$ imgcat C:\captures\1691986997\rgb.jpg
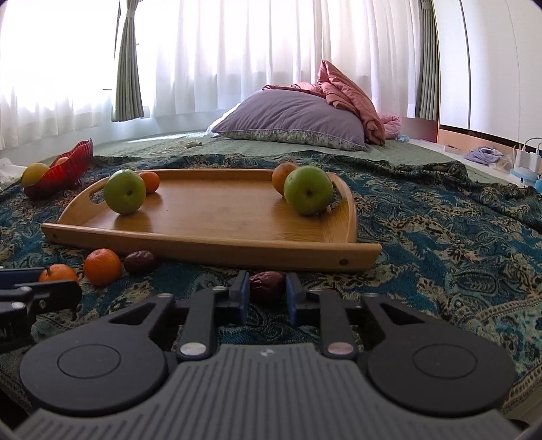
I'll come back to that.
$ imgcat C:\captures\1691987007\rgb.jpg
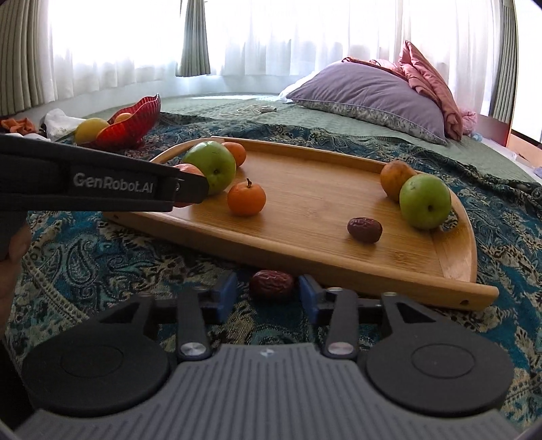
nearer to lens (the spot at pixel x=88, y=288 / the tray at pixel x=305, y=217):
spot at pixel x=88, y=288
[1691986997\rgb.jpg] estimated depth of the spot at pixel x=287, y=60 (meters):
1.44
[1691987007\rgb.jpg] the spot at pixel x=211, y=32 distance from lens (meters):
1.41
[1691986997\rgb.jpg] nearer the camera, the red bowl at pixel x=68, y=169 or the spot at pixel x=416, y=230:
spot at pixel x=416, y=230
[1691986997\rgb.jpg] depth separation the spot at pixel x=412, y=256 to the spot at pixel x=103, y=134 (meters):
1.26
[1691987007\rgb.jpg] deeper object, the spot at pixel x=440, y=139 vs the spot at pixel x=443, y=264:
spot at pixel x=440, y=139
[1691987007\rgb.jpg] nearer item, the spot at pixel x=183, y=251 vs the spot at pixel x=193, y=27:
spot at pixel x=183, y=251
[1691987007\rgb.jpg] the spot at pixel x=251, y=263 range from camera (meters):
0.18
